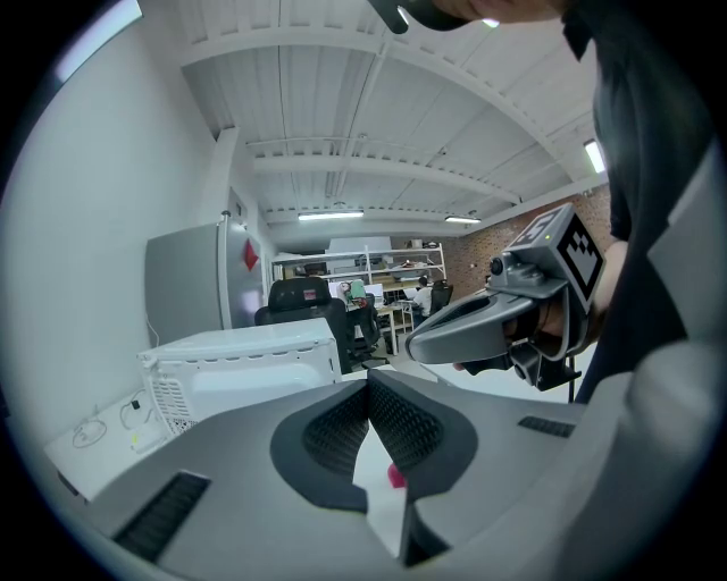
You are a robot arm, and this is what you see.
### The spot at [323, 212] — depth (cm)?
290

### Distance of the spot at [367, 211] from the lens (cm)?
378

### distance from camera to the spot at [393, 272] (cm)?
398

### Compute the depth of the spot at [423, 133] in camera coordinates. Answer in cm.
167

